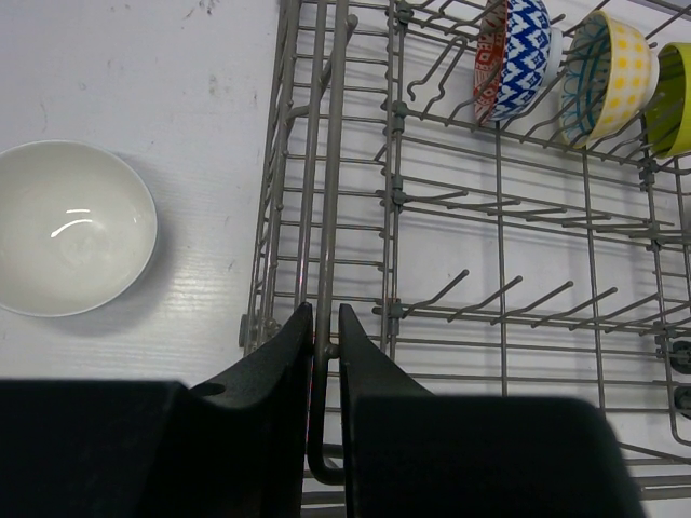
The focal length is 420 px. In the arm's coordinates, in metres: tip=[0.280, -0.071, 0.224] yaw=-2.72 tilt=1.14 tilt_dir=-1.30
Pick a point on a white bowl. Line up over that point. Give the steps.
White bowl: at (70, 243)
Going straight down, the gripper lands at: (259, 340)
Error right in the image ≈ -0.148 m
Error up in the image ≈ 0.071 m
Image right, in the arm's axes = (cos(yaw), sin(yaw)) = (cos(-2.72), sin(-2.72)) = (-0.912, -0.409)
Image up, in the arm's axes = (-sin(yaw), cos(yaw)) = (0.409, -0.912)
Move = error right · image right + error up · image up = -0.148 · (-0.912, -0.409) + 0.071 · (0.409, -0.912) = (0.164, -0.004) m
Goal = tip + move = (0.280, -0.071) + (0.164, -0.004) = (0.444, -0.075) m
Distance to move = √(0.164² + (-0.004)²) = 0.164 m
Lined up already (within 0.02 m)? 0.164 ≥ 0.02, so no
